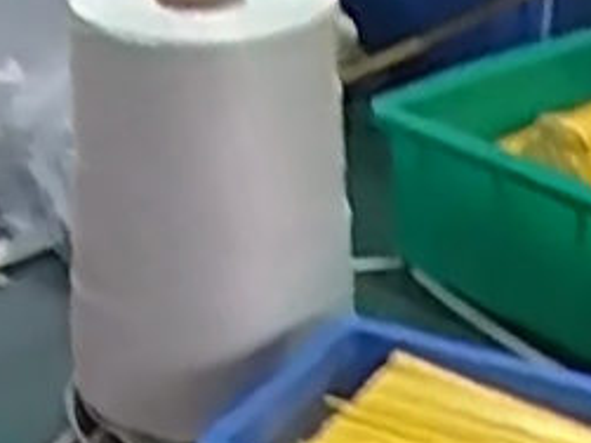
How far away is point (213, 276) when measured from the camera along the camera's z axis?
56.0 centimetres

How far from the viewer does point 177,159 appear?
0.531 metres

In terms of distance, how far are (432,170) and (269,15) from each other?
0.154 metres

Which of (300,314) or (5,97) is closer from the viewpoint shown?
(300,314)

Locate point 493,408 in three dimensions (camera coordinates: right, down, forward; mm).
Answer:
(64, 61, 501)

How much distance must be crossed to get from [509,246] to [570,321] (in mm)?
45

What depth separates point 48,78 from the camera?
0.674 meters

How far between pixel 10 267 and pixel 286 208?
190 millimetres

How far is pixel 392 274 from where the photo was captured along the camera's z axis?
0.691 metres

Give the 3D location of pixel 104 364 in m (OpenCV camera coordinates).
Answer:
(-0.070, 0.053, 0.581)

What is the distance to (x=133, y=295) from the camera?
0.563 m

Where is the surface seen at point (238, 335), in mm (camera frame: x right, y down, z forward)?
(-21, 42, 573)

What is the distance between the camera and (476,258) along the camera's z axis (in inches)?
25.76

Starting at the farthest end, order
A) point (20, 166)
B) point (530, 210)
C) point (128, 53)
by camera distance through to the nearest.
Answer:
point (20, 166)
point (530, 210)
point (128, 53)

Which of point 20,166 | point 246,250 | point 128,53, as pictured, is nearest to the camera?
point 128,53

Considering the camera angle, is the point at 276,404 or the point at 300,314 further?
the point at 300,314

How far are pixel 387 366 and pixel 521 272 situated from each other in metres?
0.125

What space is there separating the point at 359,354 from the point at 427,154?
155mm

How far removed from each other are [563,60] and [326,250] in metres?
0.215

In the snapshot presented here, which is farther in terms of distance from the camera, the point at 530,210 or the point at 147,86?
the point at 530,210

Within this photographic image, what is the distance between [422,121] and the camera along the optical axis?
2.156ft

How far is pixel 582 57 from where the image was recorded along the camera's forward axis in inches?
29.09

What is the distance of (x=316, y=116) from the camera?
1.743 feet
